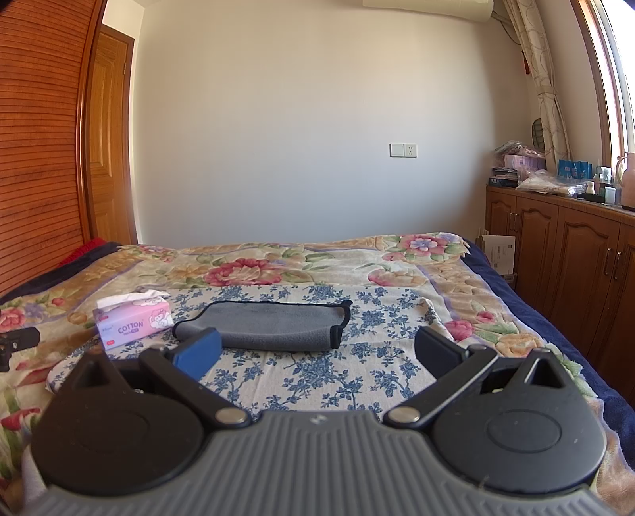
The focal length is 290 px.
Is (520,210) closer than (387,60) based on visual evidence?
Yes

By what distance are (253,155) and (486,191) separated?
5.056 ft

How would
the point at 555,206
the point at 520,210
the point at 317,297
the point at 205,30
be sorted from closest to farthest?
the point at 317,297, the point at 555,206, the point at 520,210, the point at 205,30

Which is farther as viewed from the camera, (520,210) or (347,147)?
(347,147)

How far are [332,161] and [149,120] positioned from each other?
1.377 m

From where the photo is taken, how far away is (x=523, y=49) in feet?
3.640

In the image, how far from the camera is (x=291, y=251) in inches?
41.58

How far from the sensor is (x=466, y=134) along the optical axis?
159.8cm

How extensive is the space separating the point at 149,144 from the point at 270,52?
105.8 cm

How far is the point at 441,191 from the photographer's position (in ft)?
5.664

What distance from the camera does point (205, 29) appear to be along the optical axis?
147.8 cm

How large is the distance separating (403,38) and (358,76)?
0.437 metres

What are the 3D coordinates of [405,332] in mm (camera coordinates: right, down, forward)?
(149, 126, 486)

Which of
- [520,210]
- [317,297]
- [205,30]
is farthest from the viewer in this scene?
[205,30]

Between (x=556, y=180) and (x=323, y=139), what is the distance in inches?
53.84

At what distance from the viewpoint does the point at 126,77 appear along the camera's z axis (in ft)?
4.953

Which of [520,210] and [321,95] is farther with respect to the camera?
[321,95]

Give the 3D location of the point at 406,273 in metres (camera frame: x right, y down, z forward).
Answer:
(0.247, 0.038, 0.812)

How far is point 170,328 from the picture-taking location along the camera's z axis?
1.677 ft

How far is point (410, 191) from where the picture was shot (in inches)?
68.68

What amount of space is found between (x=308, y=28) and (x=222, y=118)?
82.4 centimetres

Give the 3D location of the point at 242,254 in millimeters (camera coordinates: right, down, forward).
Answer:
(-280, -19, 1052)

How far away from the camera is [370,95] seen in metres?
1.587
